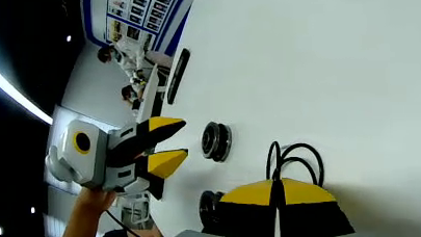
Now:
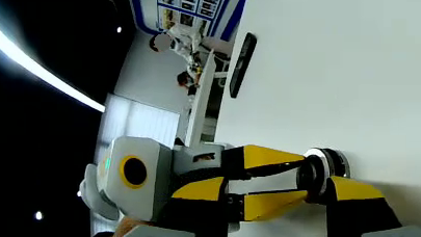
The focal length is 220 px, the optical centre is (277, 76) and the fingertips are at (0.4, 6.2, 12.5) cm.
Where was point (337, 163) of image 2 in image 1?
[223, 132]
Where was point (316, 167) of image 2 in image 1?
[210, 134]
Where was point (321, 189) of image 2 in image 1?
[210, 149]
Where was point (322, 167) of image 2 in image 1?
[213, 134]
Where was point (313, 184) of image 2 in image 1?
[207, 146]
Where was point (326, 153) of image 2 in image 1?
[217, 125]
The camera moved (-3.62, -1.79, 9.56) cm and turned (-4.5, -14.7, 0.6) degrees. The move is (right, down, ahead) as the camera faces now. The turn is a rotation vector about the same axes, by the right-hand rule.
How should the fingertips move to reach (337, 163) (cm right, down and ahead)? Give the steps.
Match in image 1: (223, 132)
Lens distortion: too large to triangulate
Depth by eye ≈ 13.8 cm
Right of the camera ≈ 4.1 cm
Down from the camera ≈ 5.9 cm
Offset = (right, down, depth) − fingertips = (4.1, 5.9, 13.8) − (0.4, 6.2, 12.5) = (3.7, -0.3, 1.3) cm
Between the fingers? maybe
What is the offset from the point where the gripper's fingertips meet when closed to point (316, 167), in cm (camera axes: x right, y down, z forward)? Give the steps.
Match in image 1: (210, 134)
Lens distortion: small
With the camera's turn undone = (210, 134) rotated by (4.5, 14.7, -0.6) degrees = (270, 114)
Parallax in y = 114 − 167 = -53 px
Pixels from centre = 114 − 76 = 38 px
Depth = (focal length × move down − pixels from centre × move ahead) / parallax = (220 × (-1.79) − 38 × 9.56) / (-53) = (-393.8 − 363.28) / (-53) = -757.08 / (-53) = 14.3 cm
Right of the camera ≈ 2.7 cm
Down from the camera ≈ 6.4 cm
Offset = (right, down, depth) − fingertips = (2.7, 6.4, 14.3) − (0.4, 6.2, 12.5) = (2.3, 0.2, 1.8) cm
Between the fingers? no
